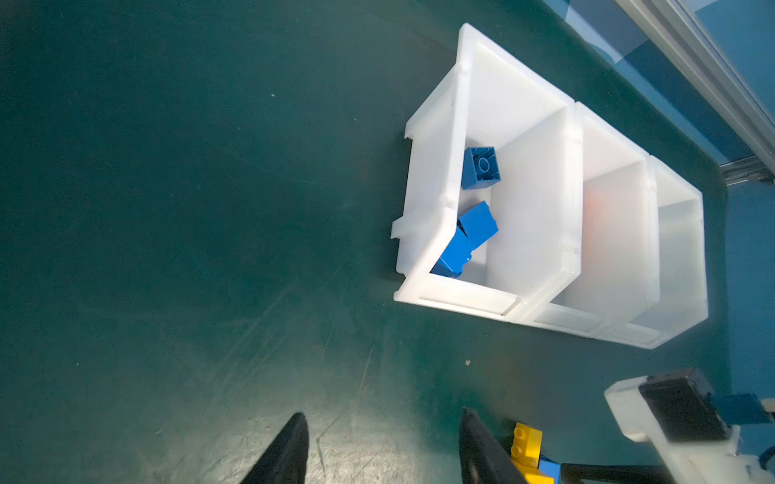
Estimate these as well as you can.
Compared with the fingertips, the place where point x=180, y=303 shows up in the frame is higher.
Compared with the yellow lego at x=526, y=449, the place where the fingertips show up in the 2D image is higher.
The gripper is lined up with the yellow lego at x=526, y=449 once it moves 0.136 m right and 0.176 m down.
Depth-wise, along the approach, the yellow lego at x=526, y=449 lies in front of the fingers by 0.089 m.
